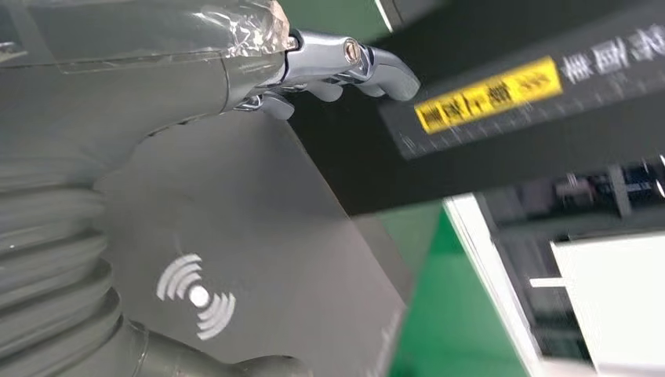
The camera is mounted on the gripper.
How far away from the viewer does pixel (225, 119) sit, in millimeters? Pixel (225, 119) sits about 268 millimeters away.
